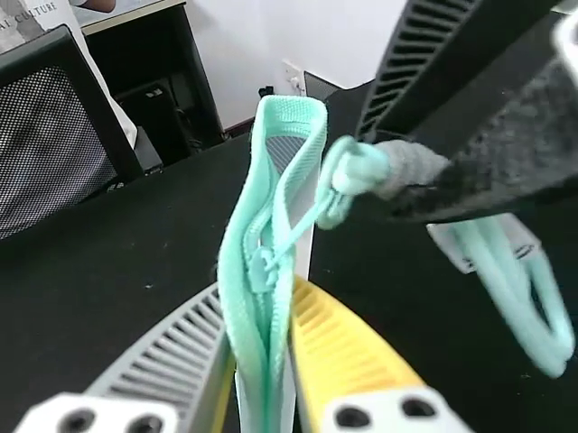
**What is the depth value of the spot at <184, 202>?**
As far as I can tell, the spot at <184, 202> is 48.0 cm from the camera.

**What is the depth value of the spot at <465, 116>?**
As far as I can tell, the spot at <465, 116> is 49.2 cm from the camera.

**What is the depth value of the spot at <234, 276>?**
As far as I can tell, the spot at <234, 276> is 10.9 cm from the camera.

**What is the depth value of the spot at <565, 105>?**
As far as I can tell, the spot at <565, 105> is 7.5 cm from the camera.

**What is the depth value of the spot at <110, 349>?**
As far as I can tell, the spot at <110, 349> is 34.9 cm from the camera.

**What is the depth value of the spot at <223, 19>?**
As far as I can tell, the spot at <223, 19> is 160.5 cm from the camera.

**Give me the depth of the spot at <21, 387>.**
As far as I can tell, the spot at <21, 387> is 33.8 cm from the camera.

